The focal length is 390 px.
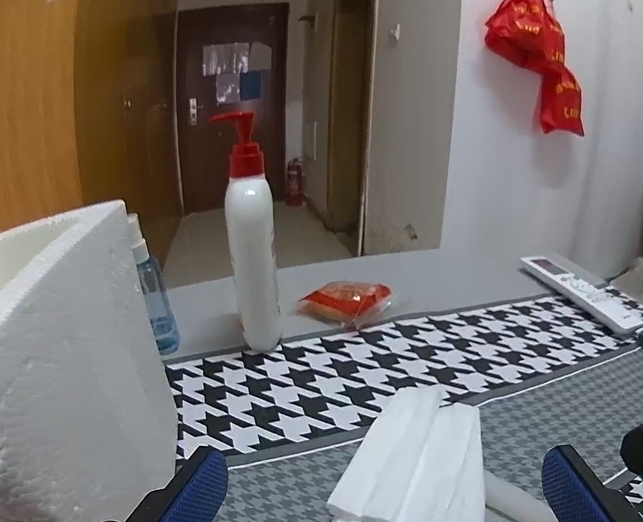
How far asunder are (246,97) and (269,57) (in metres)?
0.441

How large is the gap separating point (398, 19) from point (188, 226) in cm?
244.5

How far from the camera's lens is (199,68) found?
321.0 cm

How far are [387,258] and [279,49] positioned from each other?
3.507 metres

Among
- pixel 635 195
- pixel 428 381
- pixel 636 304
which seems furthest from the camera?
pixel 635 195

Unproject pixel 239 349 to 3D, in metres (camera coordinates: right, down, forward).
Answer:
(-0.075, 0.077, 0.338)

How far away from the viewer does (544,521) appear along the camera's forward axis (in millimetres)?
117

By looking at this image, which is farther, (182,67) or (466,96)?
(182,67)

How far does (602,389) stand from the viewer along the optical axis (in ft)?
0.831

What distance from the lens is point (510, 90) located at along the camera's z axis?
1.228 m

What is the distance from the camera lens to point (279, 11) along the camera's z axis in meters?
3.165

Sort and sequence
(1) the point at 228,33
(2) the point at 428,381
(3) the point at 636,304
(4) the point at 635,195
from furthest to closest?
(1) the point at 228,33
(4) the point at 635,195
(3) the point at 636,304
(2) the point at 428,381

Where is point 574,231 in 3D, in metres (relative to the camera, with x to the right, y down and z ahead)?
(1.165, -0.190, 1.547)

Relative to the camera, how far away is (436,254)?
530 mm

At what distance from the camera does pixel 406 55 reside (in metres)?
1.505

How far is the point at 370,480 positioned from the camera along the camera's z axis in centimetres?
15.6

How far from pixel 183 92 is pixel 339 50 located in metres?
1.619

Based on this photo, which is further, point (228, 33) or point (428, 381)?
point (228, 33)

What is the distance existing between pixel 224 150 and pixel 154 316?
3519mm

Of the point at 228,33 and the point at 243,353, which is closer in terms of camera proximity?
the point at 243,353

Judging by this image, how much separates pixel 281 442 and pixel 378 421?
73 mm

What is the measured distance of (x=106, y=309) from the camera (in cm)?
16.2

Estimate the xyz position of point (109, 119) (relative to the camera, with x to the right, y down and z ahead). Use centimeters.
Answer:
(-92.8, -64.8, 143.3)
